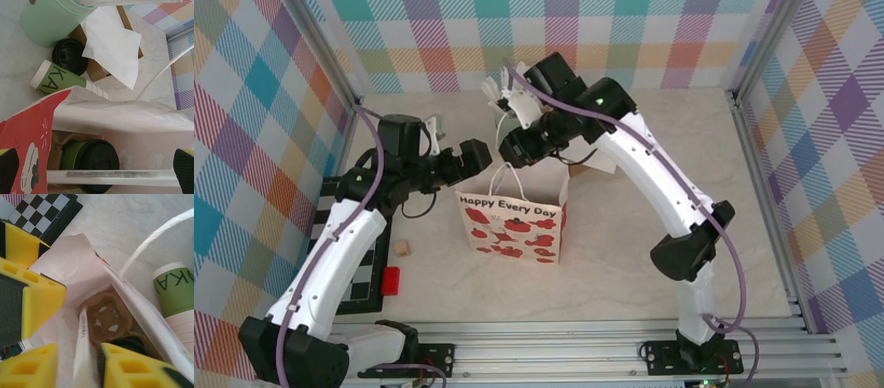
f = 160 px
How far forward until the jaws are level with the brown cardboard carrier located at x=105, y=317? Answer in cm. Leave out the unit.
25.2
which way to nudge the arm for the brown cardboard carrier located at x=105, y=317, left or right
right
